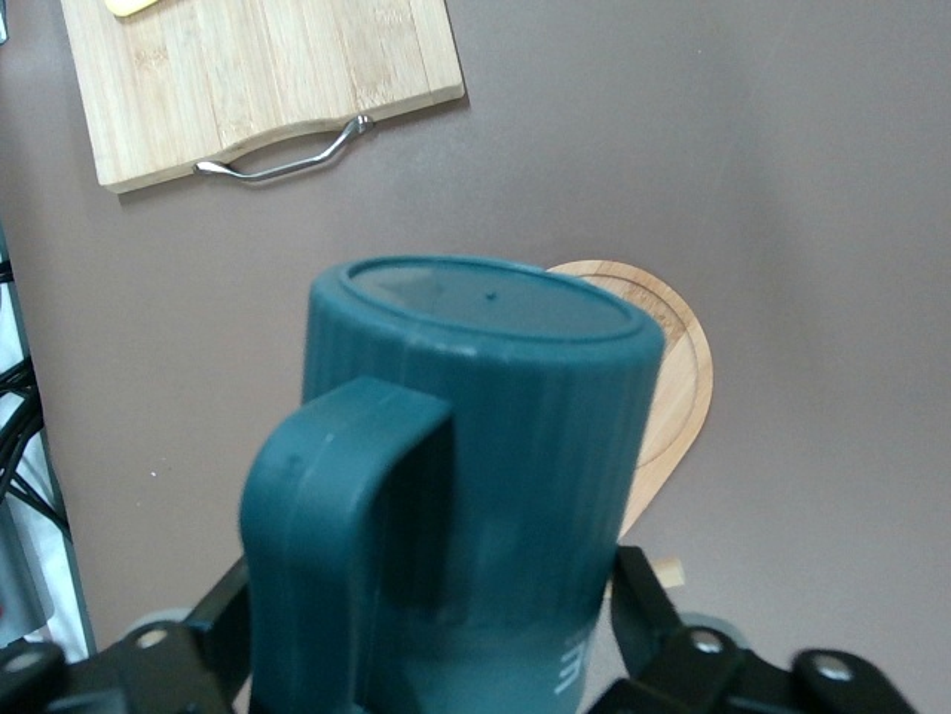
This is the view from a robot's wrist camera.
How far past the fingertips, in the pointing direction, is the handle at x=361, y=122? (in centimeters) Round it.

Still 21 centimeters.

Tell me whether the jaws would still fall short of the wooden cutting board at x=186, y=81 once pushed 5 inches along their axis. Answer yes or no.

Yes

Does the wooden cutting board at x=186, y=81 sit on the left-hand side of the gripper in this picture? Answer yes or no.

Yes

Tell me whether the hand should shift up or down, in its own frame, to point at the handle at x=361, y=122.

It's up.

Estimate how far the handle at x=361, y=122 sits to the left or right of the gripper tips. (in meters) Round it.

0.06 meters left, more or less.

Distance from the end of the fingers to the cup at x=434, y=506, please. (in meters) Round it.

approx 0.07 meters

